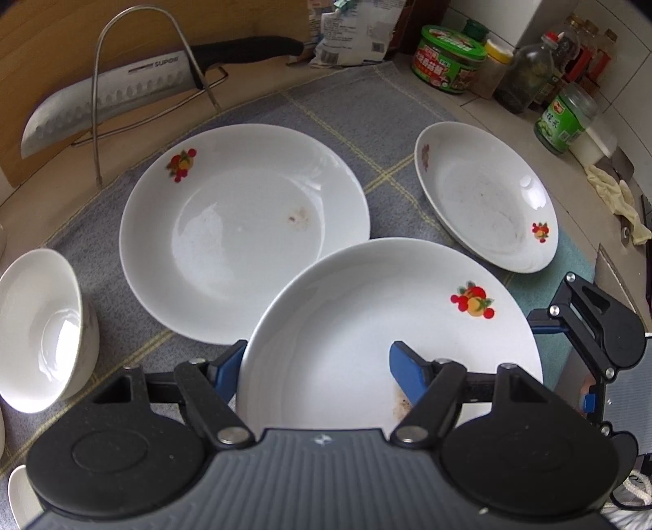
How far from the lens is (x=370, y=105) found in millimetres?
320

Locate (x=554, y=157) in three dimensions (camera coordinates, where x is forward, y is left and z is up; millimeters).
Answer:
(372, -394, 200)

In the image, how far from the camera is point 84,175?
23.2 centimetres

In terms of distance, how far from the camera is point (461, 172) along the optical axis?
0.963 ft

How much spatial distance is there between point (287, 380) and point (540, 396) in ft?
0.37

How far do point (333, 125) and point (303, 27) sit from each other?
136 millimetres

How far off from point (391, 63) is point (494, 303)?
37.1cm

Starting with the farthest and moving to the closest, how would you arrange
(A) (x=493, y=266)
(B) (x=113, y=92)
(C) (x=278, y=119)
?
1. (C) (x=278, y=119)
2. (A) (x=493, y=266)
3. (B) (x=113, y=92)

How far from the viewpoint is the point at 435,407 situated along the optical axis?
0.230ft

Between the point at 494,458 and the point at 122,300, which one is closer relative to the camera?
the point at 494,458

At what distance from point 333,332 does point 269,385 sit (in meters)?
0.04

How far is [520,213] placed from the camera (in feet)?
0.94

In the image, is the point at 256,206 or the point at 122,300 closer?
the point at 122,300

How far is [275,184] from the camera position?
24.6 centimetres

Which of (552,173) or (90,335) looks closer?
(90,335)

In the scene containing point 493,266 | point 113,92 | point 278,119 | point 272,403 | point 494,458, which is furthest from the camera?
point 278,119

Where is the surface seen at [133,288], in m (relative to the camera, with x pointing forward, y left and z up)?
(0.169, 0.122, -0.009)

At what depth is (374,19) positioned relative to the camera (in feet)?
0.95

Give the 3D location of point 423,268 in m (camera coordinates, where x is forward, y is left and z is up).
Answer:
(0.161, -0.056, 0.004)

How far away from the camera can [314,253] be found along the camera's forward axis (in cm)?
22.8

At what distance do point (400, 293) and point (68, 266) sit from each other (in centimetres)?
20.9

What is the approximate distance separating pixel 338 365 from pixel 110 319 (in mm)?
175

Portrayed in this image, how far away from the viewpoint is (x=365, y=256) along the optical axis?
153mm
